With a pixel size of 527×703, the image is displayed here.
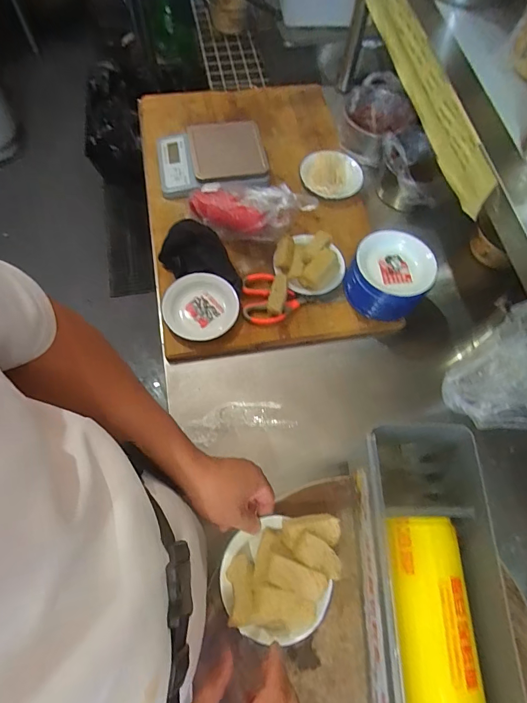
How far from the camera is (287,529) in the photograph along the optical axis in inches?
18.35

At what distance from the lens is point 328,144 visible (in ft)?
3.023

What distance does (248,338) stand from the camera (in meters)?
0.697

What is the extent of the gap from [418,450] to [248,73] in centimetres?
135.0

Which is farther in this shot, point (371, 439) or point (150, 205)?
point (150, 205)

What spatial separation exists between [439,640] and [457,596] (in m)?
0.046

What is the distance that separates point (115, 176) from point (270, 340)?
101.9 cm

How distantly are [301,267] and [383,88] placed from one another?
59.3 cm

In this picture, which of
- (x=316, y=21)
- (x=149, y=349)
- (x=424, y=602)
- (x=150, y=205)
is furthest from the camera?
(x=149, y=349)

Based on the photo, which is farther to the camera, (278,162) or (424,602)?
(278,162)

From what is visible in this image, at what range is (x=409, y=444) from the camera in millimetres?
557

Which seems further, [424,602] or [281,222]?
[281,222]

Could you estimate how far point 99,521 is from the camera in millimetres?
260

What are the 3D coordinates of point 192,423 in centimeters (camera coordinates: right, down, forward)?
(-11.7, 11.8, 63.8)

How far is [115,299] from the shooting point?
166.3 cm

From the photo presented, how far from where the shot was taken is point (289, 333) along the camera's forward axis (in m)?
0.716

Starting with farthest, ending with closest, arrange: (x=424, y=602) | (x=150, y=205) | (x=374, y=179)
(x=374, y=179)
(x=150, y=205)
(x=424, y=602)

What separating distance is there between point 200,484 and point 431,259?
51.1 centimetres

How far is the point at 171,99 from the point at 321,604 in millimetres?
1057

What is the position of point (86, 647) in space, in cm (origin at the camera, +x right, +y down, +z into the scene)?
(-9.4, 15.7, 20.7)

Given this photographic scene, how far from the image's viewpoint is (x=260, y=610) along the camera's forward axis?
16.88 inches

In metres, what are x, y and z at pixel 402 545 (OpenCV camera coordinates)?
(0.154, 0.215, 0.433)

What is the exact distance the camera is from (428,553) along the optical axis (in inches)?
16.59
